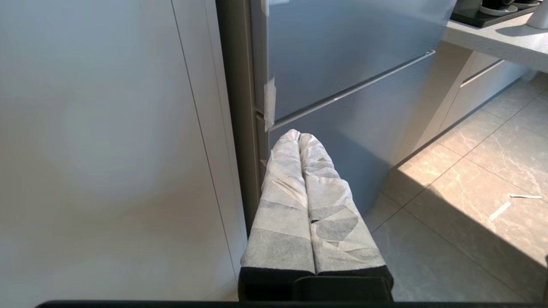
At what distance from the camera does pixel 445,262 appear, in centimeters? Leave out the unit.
114.2
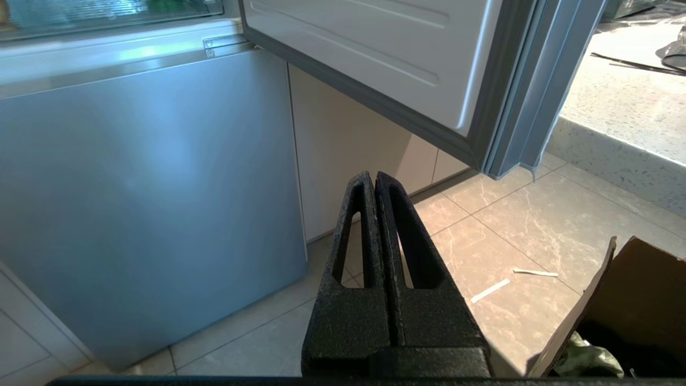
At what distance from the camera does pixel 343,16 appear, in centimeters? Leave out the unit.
41.7
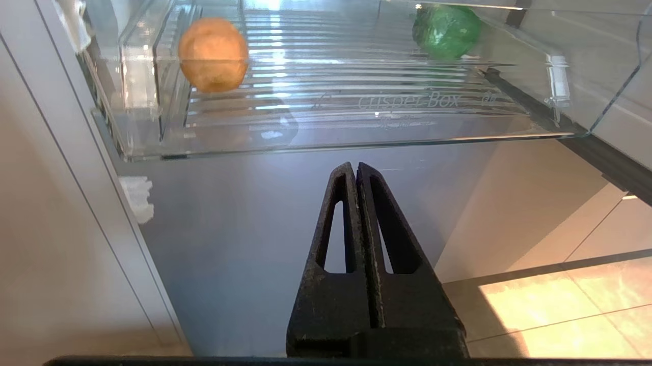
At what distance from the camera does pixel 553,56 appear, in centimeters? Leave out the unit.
39.0
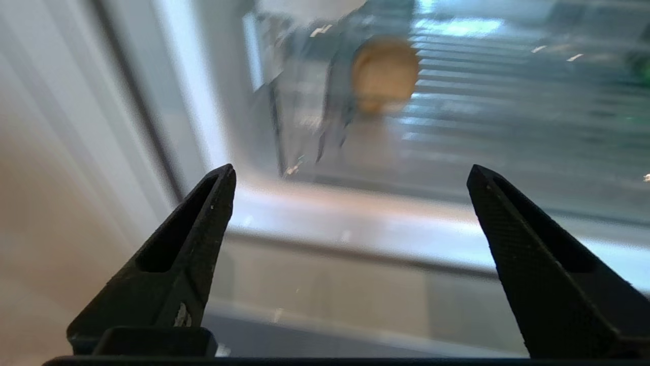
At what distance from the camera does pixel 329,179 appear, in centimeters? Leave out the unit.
25.0
